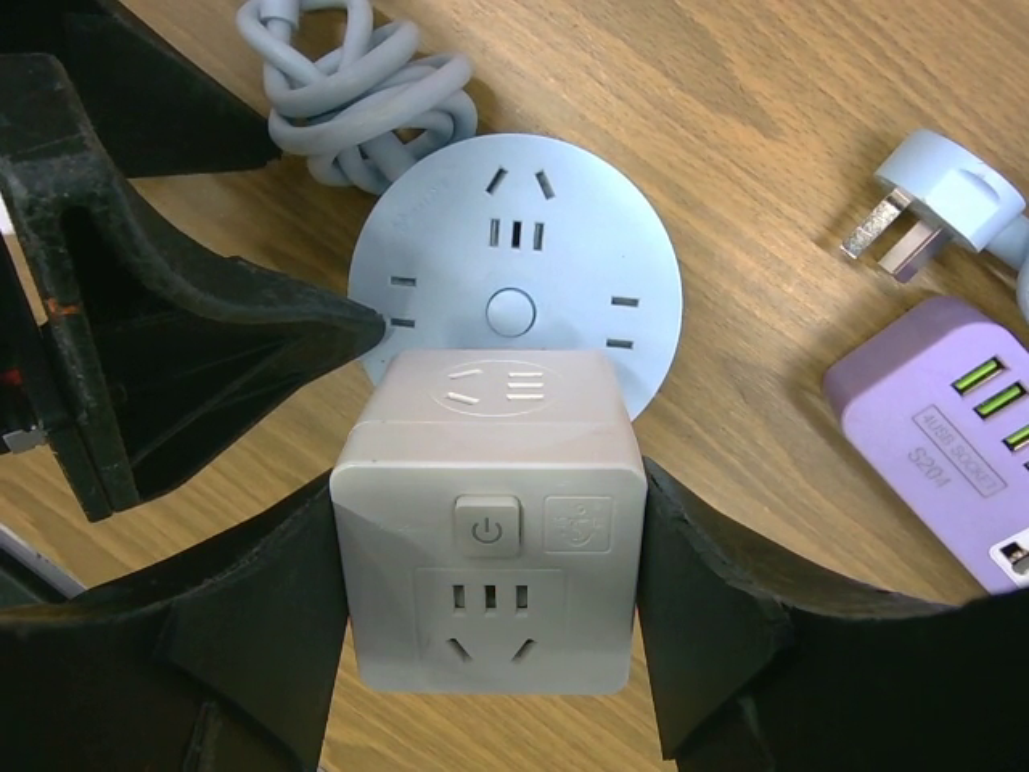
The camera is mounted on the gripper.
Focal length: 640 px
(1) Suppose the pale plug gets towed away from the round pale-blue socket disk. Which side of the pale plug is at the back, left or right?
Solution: left
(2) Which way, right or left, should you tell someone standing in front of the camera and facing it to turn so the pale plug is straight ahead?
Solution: left
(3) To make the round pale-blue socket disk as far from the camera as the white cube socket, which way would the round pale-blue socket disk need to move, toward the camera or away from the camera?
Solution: toward the camera
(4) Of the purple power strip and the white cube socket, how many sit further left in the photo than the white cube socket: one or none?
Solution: none
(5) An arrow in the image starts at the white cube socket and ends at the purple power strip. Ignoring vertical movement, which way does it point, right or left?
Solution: right
